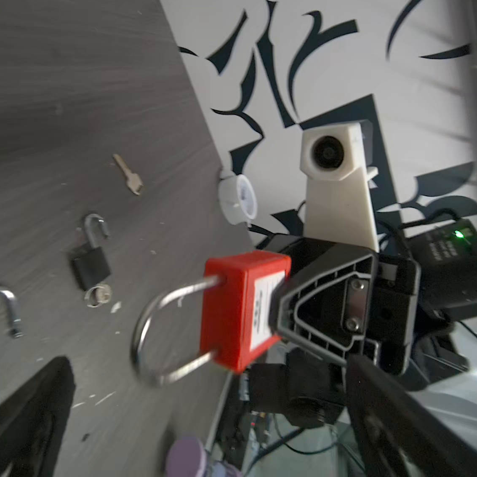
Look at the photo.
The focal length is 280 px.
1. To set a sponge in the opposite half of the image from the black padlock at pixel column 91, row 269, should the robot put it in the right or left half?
Right.
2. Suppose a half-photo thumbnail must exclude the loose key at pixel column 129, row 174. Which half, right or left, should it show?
Right.
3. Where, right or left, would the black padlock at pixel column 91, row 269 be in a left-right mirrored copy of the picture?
Right.
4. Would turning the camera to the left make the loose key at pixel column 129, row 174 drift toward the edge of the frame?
No.
